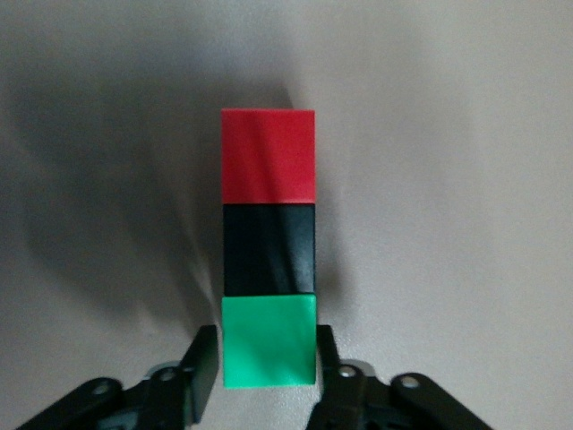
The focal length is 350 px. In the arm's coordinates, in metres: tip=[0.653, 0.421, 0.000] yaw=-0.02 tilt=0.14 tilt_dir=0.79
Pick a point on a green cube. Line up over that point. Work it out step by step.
Green cube: pixel (269, 342)
Going straight down, the gripper lands at: (265, 342)
Error right in the image ≈ 0.000 m
Error up in the image ≈ 0.014 m
Image right, in the arm's axes = (cos(yaw), sin(yaw)) = (cos(-0.02), sin(-0.02)) = (1.000, -0.020)
Image up, in the arm's axes = (-sin(yaw), cos(yaw)) = (0.020, 1.000)
Move = error right × image right + error up × image up = 0.000 × (1.000, -0.020) + 0.014 × (0.020, 1.000) = (0.000, 0.014) m
Target = tip + move = (0.653, 0.421) + (0.000, 0.014) = (0.653, 0.435) m
Length of the move = √(0.000² + 0.014²) = 0.014 m
Lined up before the move (within 0.02 m)? 0.014 < 0.02, so yes
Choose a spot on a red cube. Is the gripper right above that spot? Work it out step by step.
Red cube: pixel (269, 157)
Going straight down, the gripper lands at: (265, 342)
Error right in the image ≈ 0.000 m
Error up in the image ≈ 0.082 m
Image right, in the arm's axes = (cos(yaw), sin(yaw)) = (cos(-0.02), sin(-0.02)) = (1.000, -0.020)
Image up, in the arm's axes = (-sin(yaw), cos(yaw)) = (0.020, 1.000)
Move = error right × image right + error up × image up = 0.000 × (1.000, -0.020) + 0.082 × (0.020, 1.000) = (0.002, 0.082) m
Target = tip + move = (0.653, 0.421) + (0.002, 0.082) = (0.655, 0.503) m
Length of the move = √(0.002² + 0.082²) = 0.082 m
Lined up (within 0.02 m)? 0.082 ≥ 0.02, so no
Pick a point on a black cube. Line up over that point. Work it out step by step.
Black cube: pixel (269, 250)
Going straight down, the gripper lands at: (265, 342)
Error right in the image ≈ 0.000 m
Error up in the image ≈ 0.048 m
Image right, in the arm's axes = (cos(yaw), sin(yaw)) = (cos(-0.02), sin(-0.02)) = (1.000, -0.020)
Image up, in the arm's axes = (-sin(yaw), cos(yaw)) = (0.020, 1.000)
Move = error right × image right + error up × image up = 0.000 × (1.000, -0.020) + 0.048 × (0.020, 1.000) = (0.001, 0.048) m
Target = tip + move = (0.653, 0.421) + (0.001, 0.048) = (0.654, 0.469) m
Length of the move = √(0.001² + 0.048²) = 0.048 m
Lined up before the move (within 0.02 m)? 0.048 ≥ 0.02, so no
